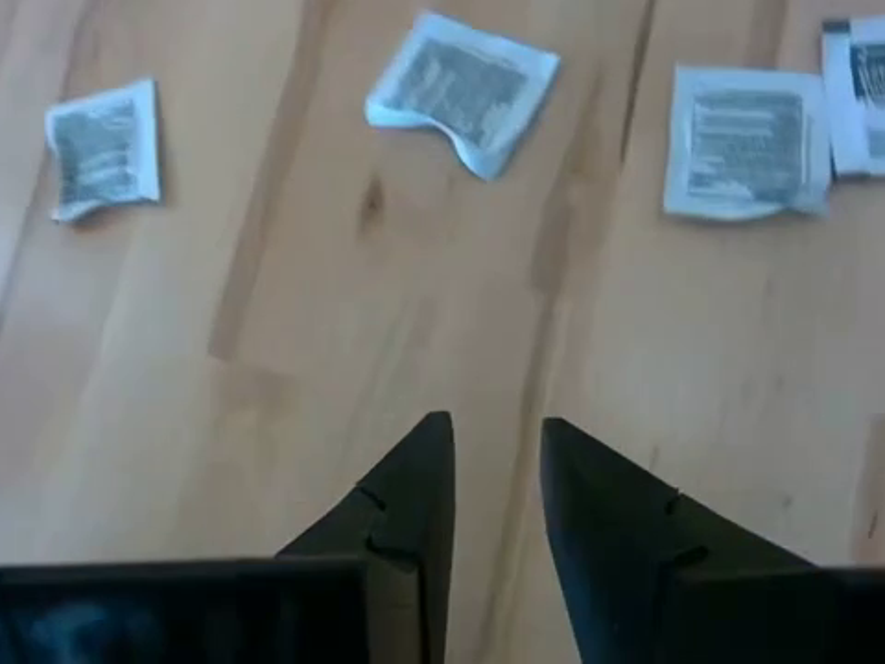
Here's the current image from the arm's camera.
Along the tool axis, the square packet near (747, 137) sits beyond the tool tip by 11cm.
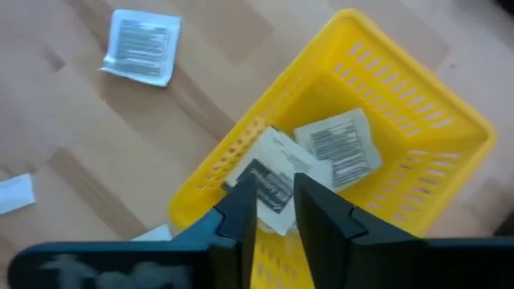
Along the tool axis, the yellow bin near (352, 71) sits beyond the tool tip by 9cm.
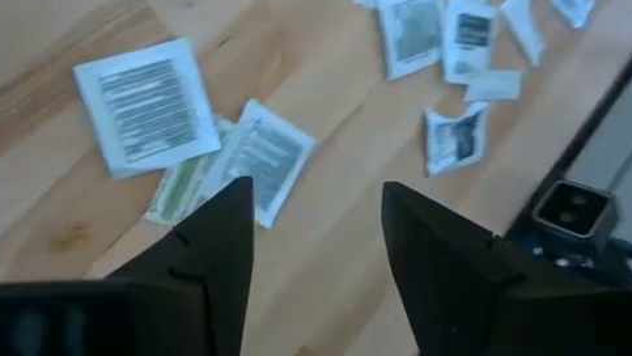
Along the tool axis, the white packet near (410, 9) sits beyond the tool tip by 18cm.
